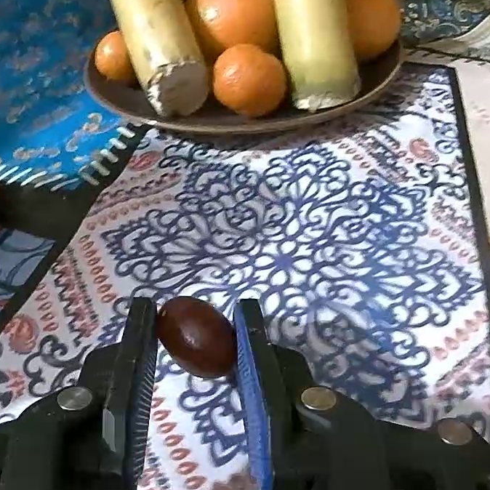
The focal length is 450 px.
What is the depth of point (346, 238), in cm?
16.3
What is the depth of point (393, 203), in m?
0.17
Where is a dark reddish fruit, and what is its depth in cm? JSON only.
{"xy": [196, 334], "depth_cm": 11.3}
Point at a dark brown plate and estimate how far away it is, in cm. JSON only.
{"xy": [128, 102], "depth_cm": 23.4}
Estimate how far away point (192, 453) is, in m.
0.11
